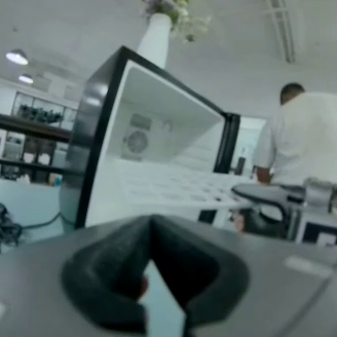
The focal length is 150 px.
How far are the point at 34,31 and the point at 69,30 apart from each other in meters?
0.944

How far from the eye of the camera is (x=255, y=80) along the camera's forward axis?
9.299ft

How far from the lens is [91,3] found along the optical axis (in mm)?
1596

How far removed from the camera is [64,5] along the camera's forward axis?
4.898ft

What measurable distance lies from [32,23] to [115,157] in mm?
4273

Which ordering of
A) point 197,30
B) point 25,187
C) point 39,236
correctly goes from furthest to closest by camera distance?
1. point 25,187
2. point 197,30
3. point 39,236

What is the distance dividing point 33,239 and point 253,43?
3.959 metres

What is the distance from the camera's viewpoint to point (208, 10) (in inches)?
70.89

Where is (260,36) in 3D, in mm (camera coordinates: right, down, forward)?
(1874, -2396, 2113)

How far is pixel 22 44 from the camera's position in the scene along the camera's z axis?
2.103 meters

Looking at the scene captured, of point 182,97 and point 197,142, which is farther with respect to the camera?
point 197,142

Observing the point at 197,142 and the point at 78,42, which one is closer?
the point at 197,142

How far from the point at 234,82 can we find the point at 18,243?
12.997 ft

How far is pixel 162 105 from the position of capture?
1.441 feet

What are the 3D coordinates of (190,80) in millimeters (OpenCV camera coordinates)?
(607, -2177, 3486)

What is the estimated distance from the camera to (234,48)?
263.5cm

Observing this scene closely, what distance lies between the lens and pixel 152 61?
0.352m
